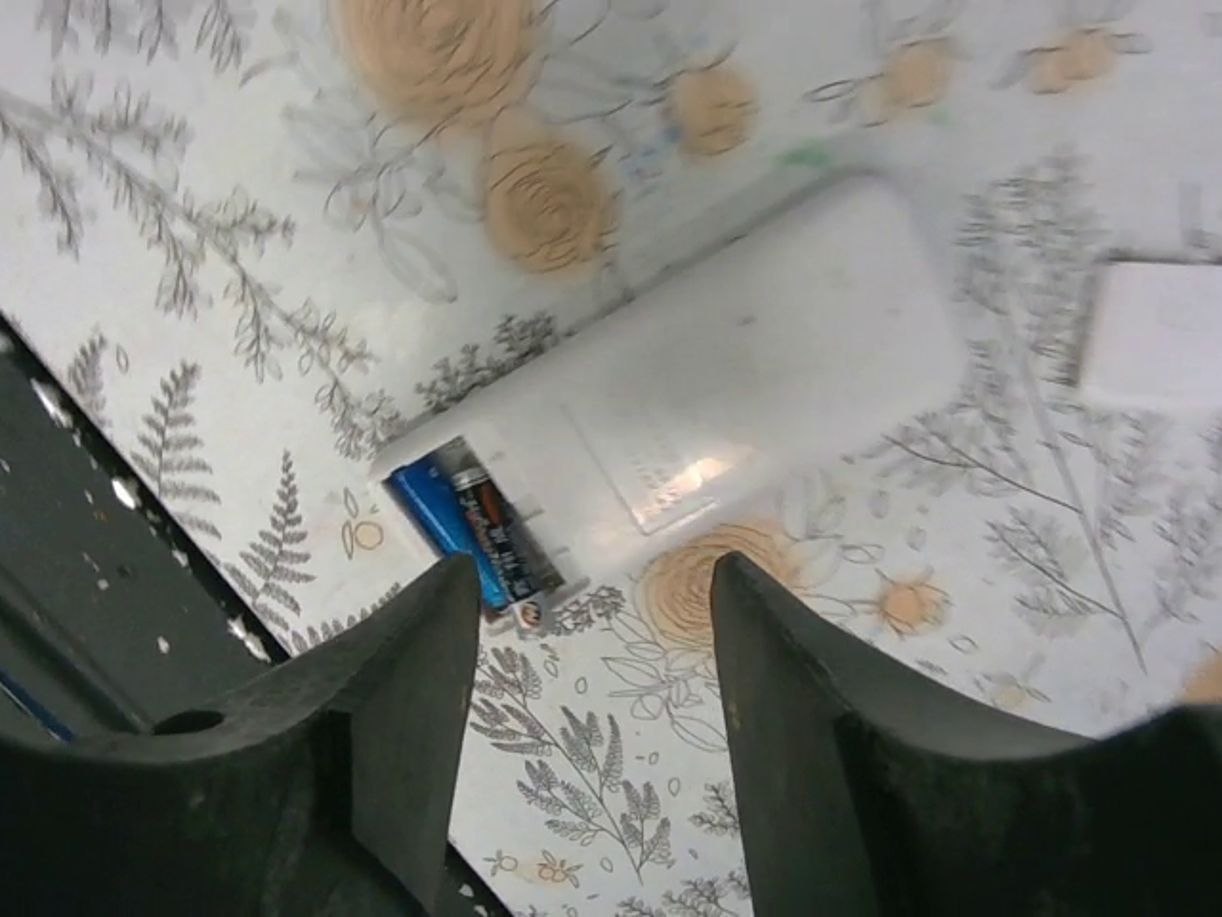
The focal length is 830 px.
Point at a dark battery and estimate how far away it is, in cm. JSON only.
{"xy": [485, 507], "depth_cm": 18.7}
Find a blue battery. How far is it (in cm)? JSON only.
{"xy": [424, 491], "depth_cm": 18.6}
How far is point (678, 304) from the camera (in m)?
0.170
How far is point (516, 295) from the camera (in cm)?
18.5
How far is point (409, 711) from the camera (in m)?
0.099
